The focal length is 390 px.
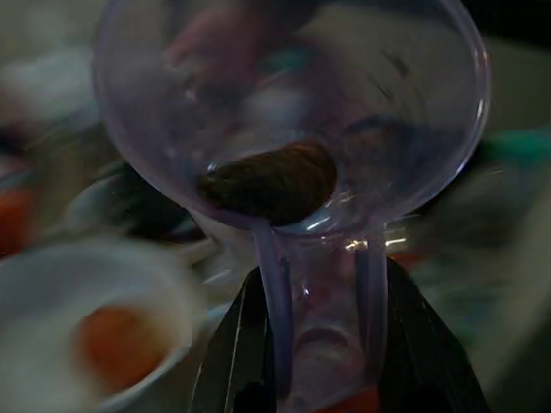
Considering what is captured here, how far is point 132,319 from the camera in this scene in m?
0.287

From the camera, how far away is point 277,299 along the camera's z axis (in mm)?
77

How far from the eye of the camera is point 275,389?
71mm

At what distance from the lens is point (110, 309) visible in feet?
0.933

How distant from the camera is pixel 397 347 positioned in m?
0.073

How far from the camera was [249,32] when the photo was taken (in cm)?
12.8

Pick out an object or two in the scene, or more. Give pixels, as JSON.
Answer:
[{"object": "clear plastic cup", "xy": [295, 100]}]

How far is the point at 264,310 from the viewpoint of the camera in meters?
0.077
